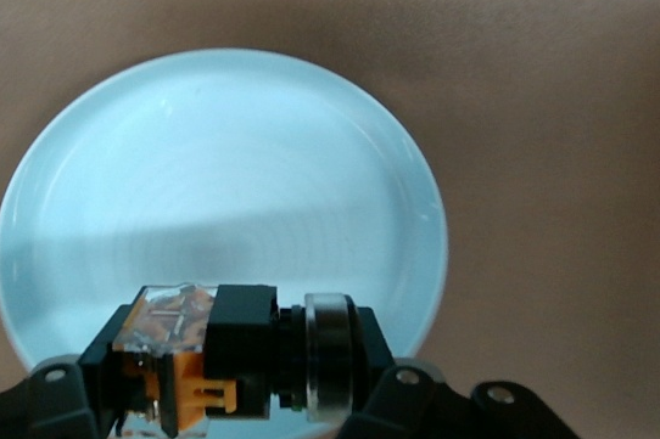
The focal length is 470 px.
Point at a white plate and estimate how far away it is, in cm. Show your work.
Position in the image: (219, 164)
Opposite edges: (0, 213), (439, 197)
Size in pixels = √((439 - 0)² + (213 - 197)²) = 439 px
Real size ≈ 17.5 cm
Depth = focal length · real size / size in pixels = 470 · 17.5 / 439 = 18.7 cm
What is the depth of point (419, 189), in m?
0.201
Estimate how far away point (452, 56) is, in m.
0.203
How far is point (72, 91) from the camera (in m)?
0.187
